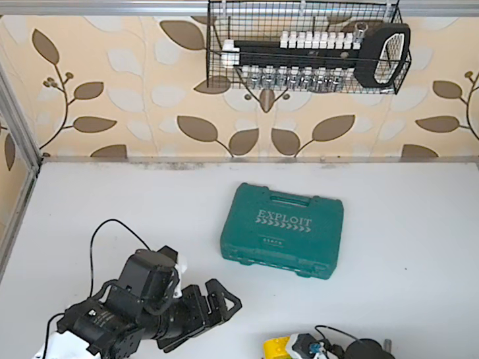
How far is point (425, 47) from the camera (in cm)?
103.1
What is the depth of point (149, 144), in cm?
123.2
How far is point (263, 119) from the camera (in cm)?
117.0
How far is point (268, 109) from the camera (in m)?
1.15
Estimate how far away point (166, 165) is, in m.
1.22
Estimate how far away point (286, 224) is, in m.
1.04
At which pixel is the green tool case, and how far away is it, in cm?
(302, 234), 103.2 cm
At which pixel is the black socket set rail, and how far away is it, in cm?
(376, 54), 85.2 cm
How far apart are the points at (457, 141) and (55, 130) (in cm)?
100.1
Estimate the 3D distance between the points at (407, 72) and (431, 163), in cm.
43.8
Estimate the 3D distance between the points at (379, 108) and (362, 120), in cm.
4.9
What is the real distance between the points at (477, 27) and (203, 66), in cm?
57.3
